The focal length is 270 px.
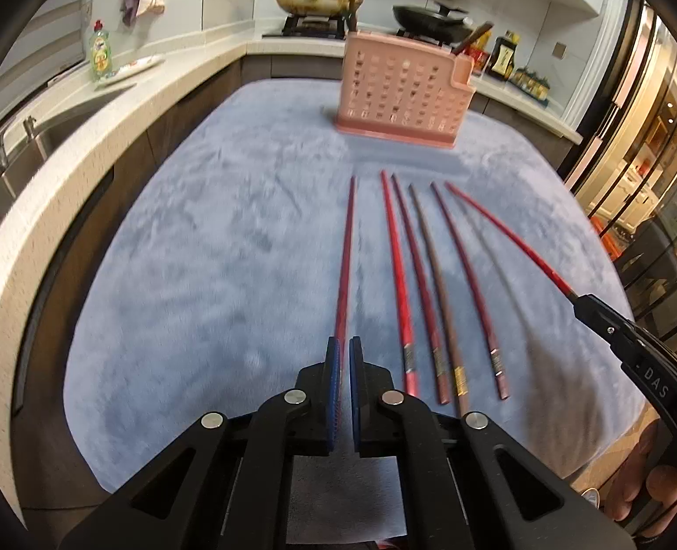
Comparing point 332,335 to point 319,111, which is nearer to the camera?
point 332,335

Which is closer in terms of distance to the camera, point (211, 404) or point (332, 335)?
point (211, 404)

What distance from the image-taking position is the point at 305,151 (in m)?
0.299

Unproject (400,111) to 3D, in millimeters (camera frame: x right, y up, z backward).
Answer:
(82, 219, -309)

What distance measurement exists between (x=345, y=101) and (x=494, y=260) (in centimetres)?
26.9

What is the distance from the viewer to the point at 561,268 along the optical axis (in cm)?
24.5

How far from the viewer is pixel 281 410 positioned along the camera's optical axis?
69 millimetres

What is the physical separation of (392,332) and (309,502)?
0.423ft

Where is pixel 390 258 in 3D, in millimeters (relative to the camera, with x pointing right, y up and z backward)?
(43, 13, -222)

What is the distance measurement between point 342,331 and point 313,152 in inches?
8.67

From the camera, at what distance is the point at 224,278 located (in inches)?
7.62

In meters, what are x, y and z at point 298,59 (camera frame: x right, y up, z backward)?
(-0.121, 0.626, -0.599)

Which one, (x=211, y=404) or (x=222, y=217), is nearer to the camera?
(x=211, y=404)

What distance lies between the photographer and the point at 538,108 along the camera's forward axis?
682mm

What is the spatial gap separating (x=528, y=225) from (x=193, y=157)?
43.1 centimetres

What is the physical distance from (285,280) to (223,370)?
0.080m

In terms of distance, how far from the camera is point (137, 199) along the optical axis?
0.234 meters

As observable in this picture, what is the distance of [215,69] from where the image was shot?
41.8cm

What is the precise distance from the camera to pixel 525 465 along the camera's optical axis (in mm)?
41

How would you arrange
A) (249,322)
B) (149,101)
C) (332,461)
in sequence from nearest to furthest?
(332,461)
(249,322)
(149,101)

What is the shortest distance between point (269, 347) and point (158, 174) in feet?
0.841

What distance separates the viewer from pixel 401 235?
0.780 ft

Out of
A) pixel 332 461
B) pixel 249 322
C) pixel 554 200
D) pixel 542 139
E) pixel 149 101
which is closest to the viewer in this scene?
pixel 332 461
